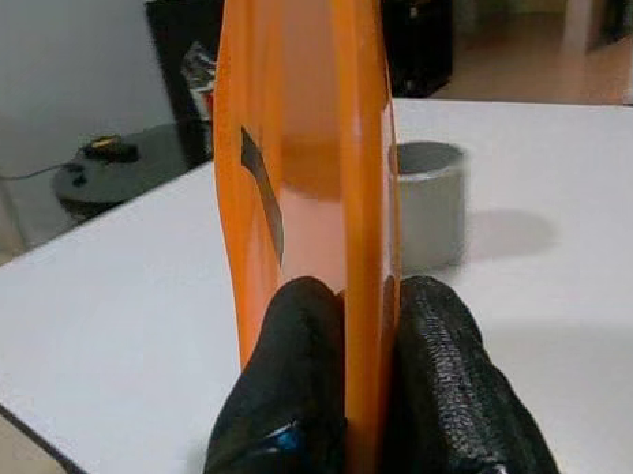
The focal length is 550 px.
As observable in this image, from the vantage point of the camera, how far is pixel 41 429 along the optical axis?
324mm

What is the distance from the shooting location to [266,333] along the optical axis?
0.075m

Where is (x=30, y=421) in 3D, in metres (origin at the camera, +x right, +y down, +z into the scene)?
(-0.174, 0.112, 0.332)

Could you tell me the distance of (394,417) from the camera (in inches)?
2.69

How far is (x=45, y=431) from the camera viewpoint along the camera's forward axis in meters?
0.322

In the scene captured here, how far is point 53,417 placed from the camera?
13.08 inches

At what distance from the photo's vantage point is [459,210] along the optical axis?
15.76 inches

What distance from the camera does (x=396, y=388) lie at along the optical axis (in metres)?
0.070

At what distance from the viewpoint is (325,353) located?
0.225 feet

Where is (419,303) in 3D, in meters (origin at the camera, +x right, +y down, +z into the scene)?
(0.014, 0.009, 0.076)

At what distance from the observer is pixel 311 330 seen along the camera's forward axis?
71mm
